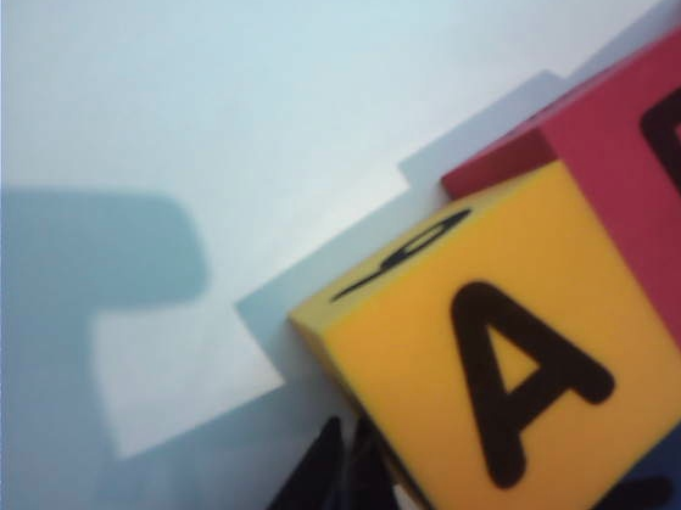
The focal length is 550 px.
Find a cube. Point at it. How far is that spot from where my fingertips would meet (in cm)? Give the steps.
Where the fingertips would meet: pixel (346, 440), depth ≈ 9.5 cm
Cube: pixel (500, 342), depth ≈ 8.4 cm
Forward = object depth - fingertip depth = 8.4 - 9.5 = -1.1 cm
Right of the fingertips ≈ 2.4 cm
Down from the fingertips ≈ -1.9 cm
Straight-line distance = √(forward² + right² + down²) = √((-1.1)² + 2.4² + (-1.9)²) = 3.3 cm
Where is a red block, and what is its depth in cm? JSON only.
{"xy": [666, 141], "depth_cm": 9.7}
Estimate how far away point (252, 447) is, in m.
0.12
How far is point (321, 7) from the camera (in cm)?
13.8
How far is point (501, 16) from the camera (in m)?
0.15
